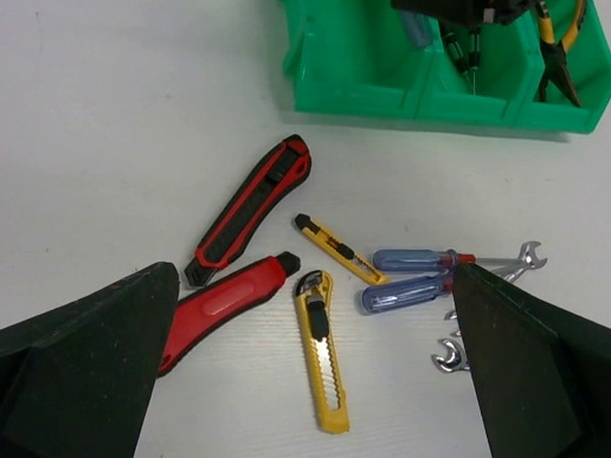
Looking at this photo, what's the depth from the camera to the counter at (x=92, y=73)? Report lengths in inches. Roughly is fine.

15in

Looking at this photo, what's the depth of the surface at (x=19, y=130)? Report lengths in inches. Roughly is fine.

14in

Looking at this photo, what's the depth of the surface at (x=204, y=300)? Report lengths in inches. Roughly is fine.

14in

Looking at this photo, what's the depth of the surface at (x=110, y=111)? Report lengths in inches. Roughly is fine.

15in

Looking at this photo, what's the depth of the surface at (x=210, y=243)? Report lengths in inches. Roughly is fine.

14in

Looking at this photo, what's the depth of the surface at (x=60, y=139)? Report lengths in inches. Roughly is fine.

14in

